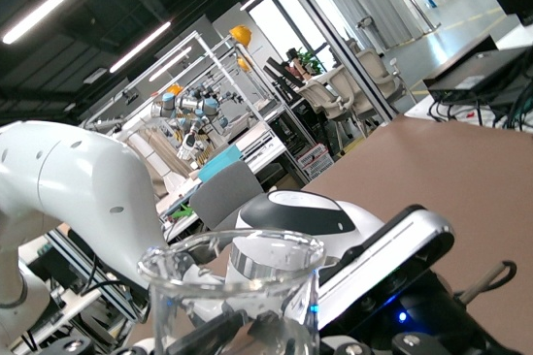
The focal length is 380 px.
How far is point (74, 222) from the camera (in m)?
0.421
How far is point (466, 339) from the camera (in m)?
0.188
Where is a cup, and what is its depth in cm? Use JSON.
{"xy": [235, 292], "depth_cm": 9.0}
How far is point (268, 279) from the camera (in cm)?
9.3
